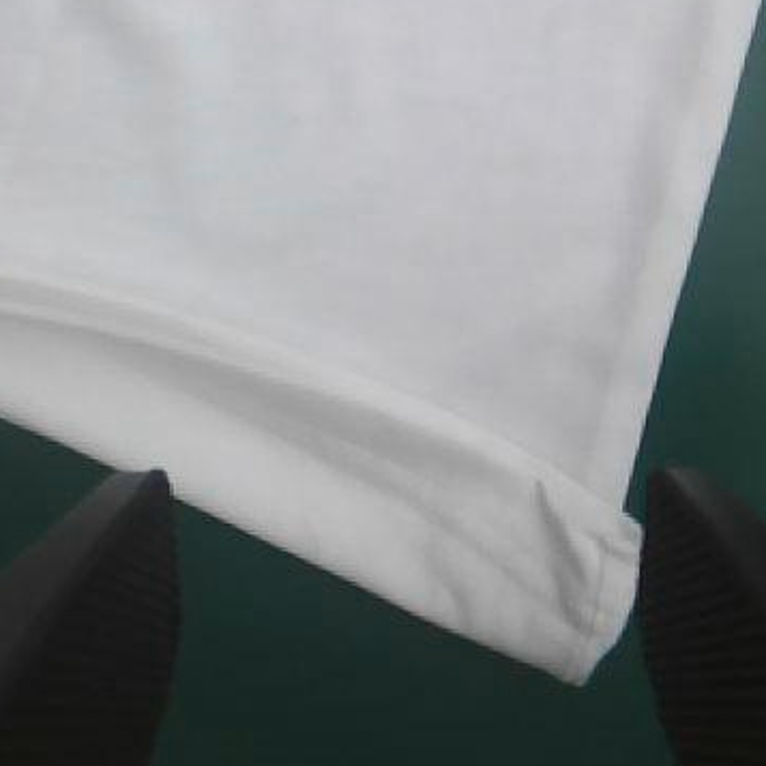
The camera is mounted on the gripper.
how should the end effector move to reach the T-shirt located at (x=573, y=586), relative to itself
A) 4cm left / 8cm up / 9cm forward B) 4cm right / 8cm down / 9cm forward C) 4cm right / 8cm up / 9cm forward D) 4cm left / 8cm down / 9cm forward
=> B
